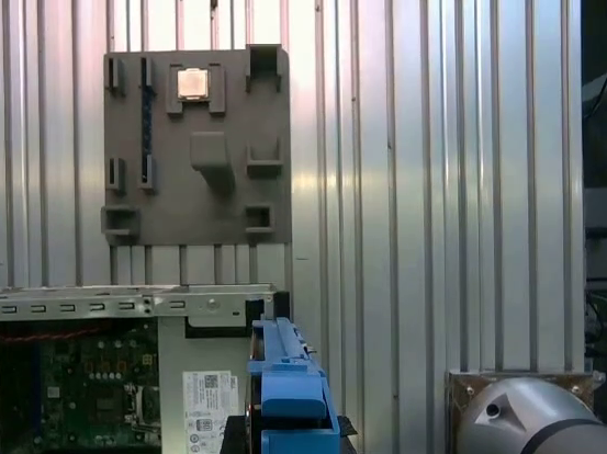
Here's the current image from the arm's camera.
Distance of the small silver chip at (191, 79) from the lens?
18.6 in.
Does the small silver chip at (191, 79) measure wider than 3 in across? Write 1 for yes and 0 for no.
0
